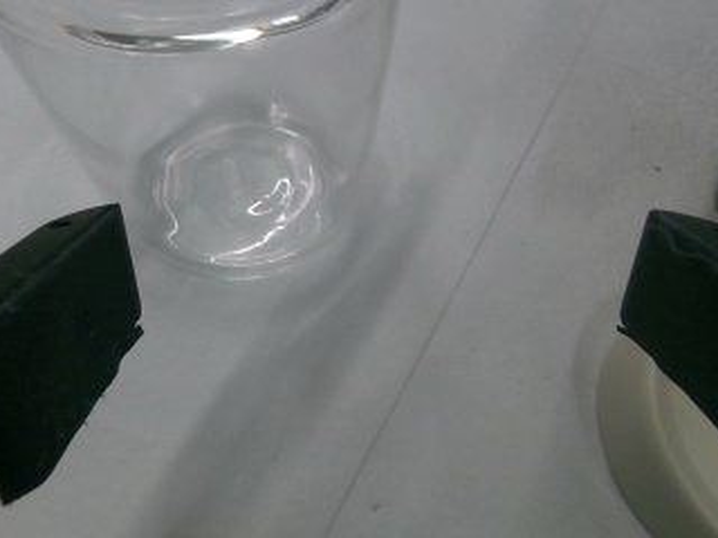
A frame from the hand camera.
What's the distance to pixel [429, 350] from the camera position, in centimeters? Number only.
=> 14.9
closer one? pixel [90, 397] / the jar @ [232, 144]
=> pixel [90, 397]
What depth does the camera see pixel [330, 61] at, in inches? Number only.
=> 8.1
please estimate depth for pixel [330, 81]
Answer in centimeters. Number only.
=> 19.9
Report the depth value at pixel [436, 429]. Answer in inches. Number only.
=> 5.5
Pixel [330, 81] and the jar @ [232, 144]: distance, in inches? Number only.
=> 2.0
